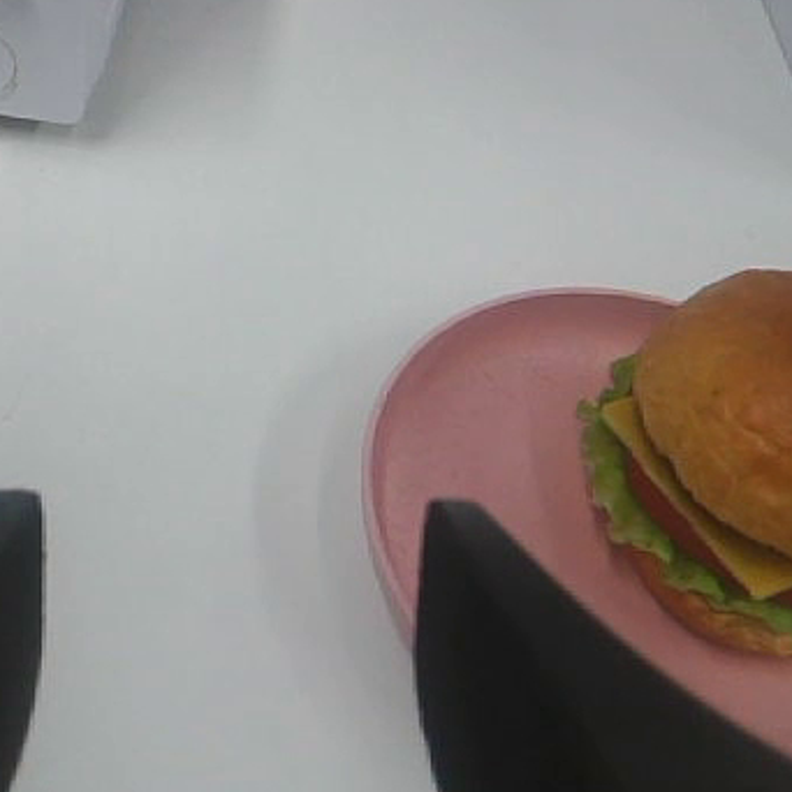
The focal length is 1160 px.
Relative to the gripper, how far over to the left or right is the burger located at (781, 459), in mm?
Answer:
Right by 158 mm.
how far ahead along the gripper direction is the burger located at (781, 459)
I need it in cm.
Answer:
18.9 cm.
